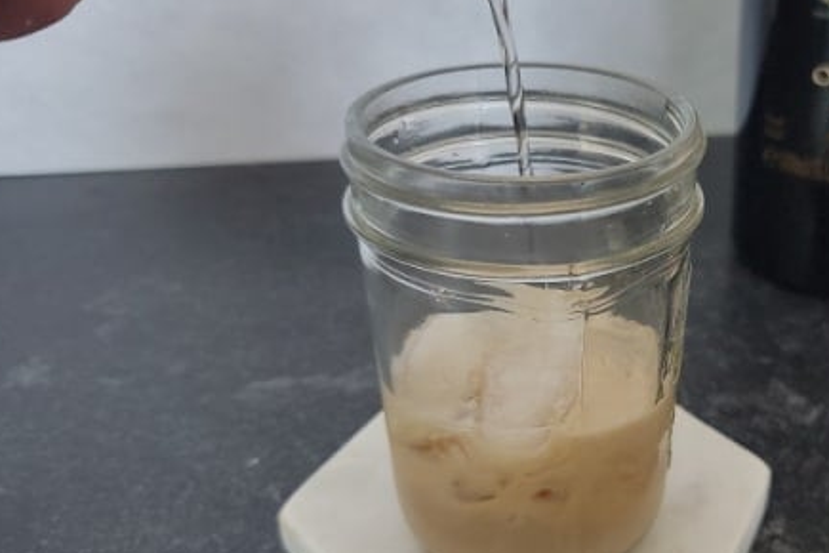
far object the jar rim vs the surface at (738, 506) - the surface at (738, 506)
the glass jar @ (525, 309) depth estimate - 29 centimetres
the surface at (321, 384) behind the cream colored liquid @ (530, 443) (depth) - 11 centimetres
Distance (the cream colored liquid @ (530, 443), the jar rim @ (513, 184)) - 6 centimetres
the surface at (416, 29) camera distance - 48 centimetres
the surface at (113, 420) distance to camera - 37 centimetres
